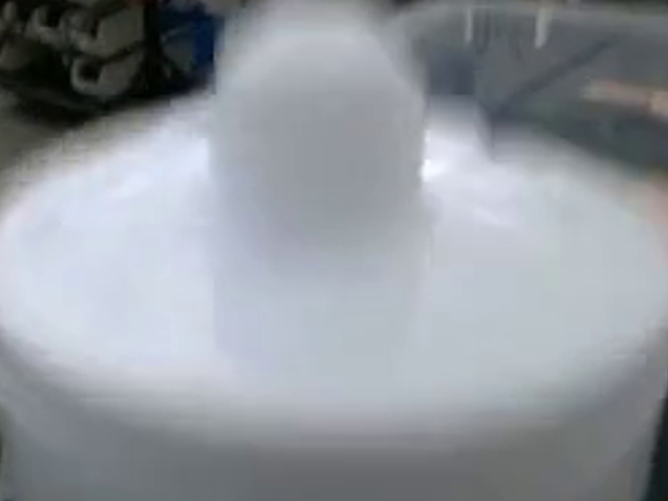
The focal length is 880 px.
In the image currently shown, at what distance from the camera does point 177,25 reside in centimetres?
318.9

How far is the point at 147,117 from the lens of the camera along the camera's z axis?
10.155 feet

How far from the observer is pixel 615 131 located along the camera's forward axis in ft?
1.416

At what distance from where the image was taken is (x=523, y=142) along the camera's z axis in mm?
455

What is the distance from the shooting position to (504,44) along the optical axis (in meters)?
0.445
